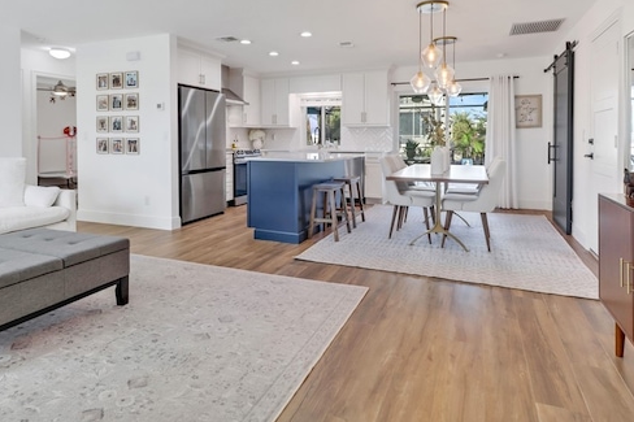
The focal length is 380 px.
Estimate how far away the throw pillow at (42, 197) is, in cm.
365.8
